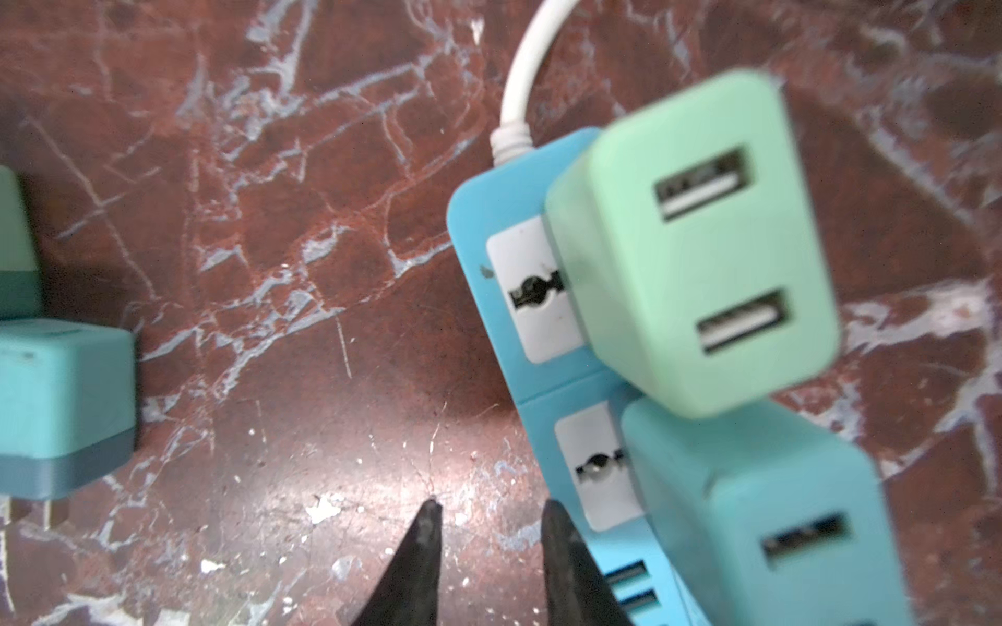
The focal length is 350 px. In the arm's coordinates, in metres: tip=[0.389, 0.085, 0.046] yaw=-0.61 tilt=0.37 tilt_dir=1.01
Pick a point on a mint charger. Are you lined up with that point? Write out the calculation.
Mint charger: at (694, 244)
Going straight down, the gripper lands at: (485, 451)
Offset right in the image ≈ 0.028 m
Offset up in the image ≈ 0.063 m
Image right, in the arm's axes = (cos(yaw), sin(yaw)) = (cos(-0.61), sin(-0.61)) = (0.820, -0.573)
Image up, in the arm's axes = (-sin(yaw), cos(yaw)) = (0.573, 0.820)
Move = offset right * image right + offset up * image up = 0.028 * (0.820, -0.573) + 0.063 * (0.573, 0.820) = (0.059, 0.036) m
Target = tip + move = (0.389, 0.085) + (0.059, 0.036) = (0.448, 0.121) m
Length of the move = sqrt(0.059^2 + 0.036^2) = 0.069 m
Lined up (within 0.02 m)? 0.069 >= 0.02, so no
